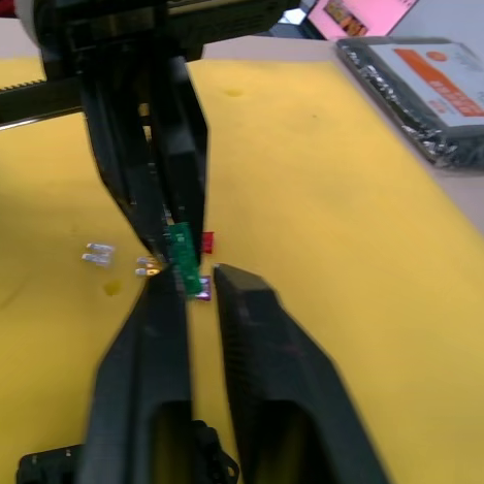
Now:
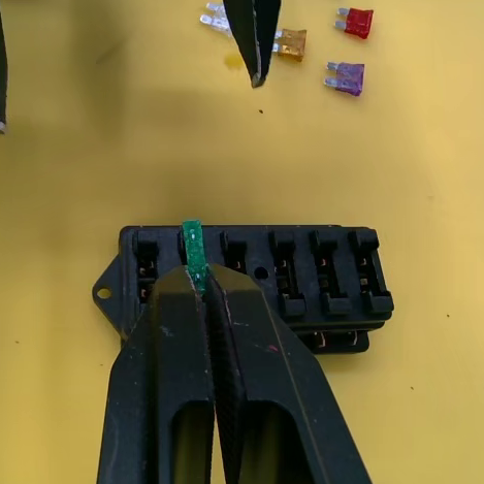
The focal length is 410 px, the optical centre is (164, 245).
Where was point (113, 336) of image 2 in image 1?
out of view
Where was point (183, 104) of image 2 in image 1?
[71, 333]
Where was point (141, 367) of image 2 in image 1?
on the gripper
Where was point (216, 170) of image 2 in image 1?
hidden
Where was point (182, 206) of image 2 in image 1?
[72, 428]
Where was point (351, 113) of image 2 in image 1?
[207, 315]
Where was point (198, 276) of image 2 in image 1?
on the gripper
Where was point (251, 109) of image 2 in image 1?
hidden
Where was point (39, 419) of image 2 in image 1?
out of view
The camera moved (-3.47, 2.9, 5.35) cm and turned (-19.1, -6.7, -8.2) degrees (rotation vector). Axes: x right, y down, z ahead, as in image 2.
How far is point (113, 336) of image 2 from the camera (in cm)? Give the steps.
Match in image 1: out of view, so can't triangulate
Depth by eye ≈ 14.5 cm
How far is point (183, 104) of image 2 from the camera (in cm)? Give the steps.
Match in image 1: (71, 333)
Lens distortion: small
Corrected for the turn = (71, 333) rotated by (19.1, 6.7, 8.2) degrees = (120, 184)
Disparity in y = 184 - 104 = 80 px
Pixels from centre = 184 - 245 = -61 px
Depth = (focal length × move down - pixels from centre × move ahead) / disparity = (410 × 2.9 - (-61) × 5.35) / 80 = (1189 - (-326.35)) / 80 = 1515.35 / 80 = 18.9 cm
